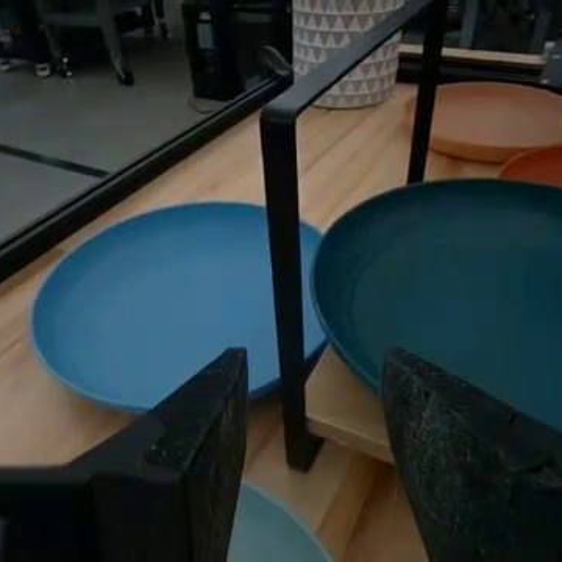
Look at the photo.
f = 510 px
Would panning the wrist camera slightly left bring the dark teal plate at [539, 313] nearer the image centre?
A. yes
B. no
B. no

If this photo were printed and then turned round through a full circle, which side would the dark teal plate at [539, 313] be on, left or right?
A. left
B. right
B. right

